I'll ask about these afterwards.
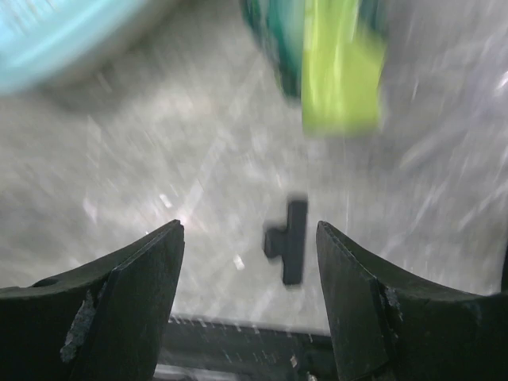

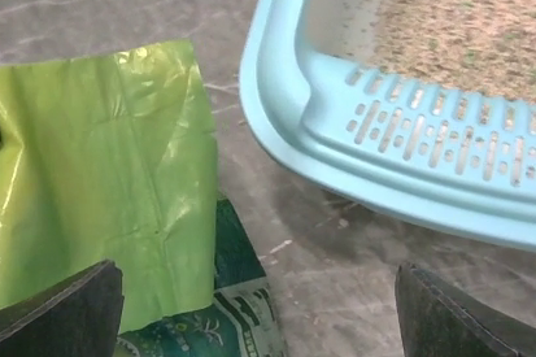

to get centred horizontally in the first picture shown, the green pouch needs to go left.
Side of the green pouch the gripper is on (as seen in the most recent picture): right
